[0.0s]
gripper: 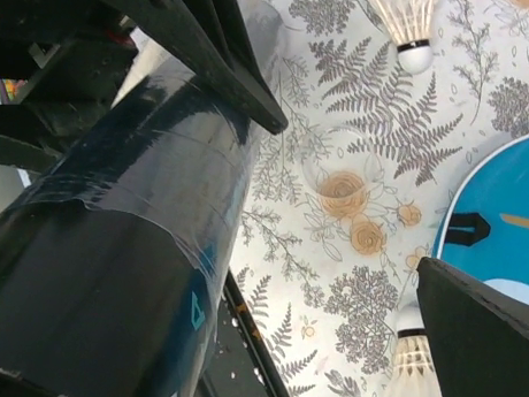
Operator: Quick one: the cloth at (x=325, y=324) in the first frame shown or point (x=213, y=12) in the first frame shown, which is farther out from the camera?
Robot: cloth at (x=325, y=324) in the first frame shown
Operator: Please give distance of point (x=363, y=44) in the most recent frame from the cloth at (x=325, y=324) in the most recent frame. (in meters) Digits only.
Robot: 0.241
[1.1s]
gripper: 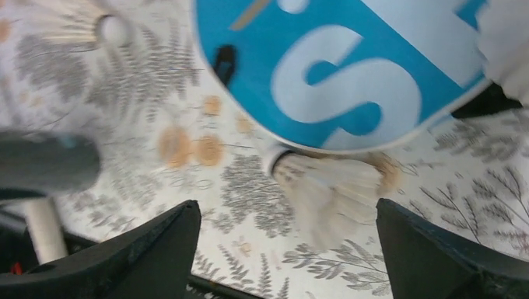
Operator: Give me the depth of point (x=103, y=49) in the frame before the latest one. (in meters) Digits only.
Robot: 0.230
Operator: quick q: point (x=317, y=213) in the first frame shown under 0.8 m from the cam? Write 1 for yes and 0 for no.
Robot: 1
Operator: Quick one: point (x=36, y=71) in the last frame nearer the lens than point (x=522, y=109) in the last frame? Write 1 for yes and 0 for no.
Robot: 0
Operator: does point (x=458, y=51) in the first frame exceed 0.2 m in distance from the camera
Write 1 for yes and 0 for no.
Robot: 1
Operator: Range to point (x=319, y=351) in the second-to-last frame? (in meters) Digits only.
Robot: 0.403
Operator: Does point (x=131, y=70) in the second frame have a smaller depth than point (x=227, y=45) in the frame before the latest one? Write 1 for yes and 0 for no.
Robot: 0
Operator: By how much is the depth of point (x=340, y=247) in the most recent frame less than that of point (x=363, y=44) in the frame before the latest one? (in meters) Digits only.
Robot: 0.190
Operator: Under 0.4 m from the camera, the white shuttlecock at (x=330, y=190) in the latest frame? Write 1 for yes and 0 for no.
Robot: 1
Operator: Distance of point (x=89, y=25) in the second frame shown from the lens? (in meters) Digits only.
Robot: 0.334
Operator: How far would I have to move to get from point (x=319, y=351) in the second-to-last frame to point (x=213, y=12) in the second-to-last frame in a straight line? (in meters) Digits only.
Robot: 0.288
